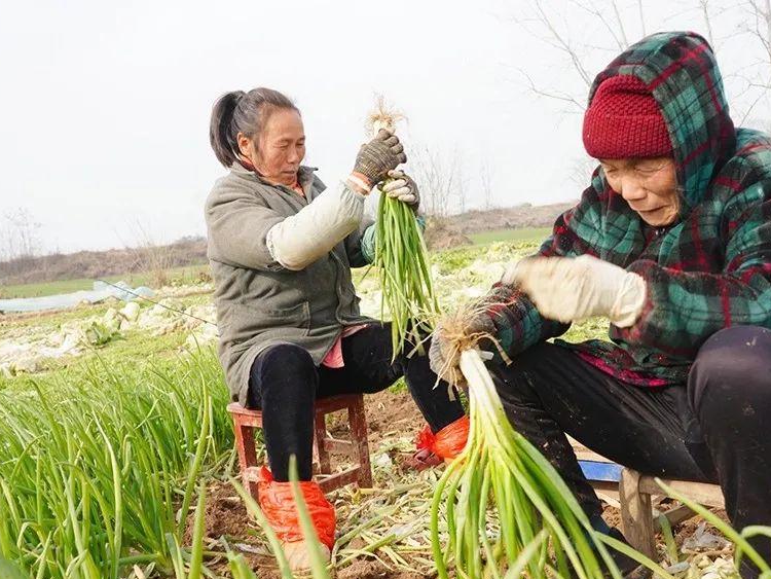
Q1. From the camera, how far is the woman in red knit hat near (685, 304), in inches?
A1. 82.2 in

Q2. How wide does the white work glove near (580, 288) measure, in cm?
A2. 11.4 cm

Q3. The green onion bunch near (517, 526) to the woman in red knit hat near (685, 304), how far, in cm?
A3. 46.6 cm

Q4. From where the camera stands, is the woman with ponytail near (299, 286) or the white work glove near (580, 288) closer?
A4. the white work glove

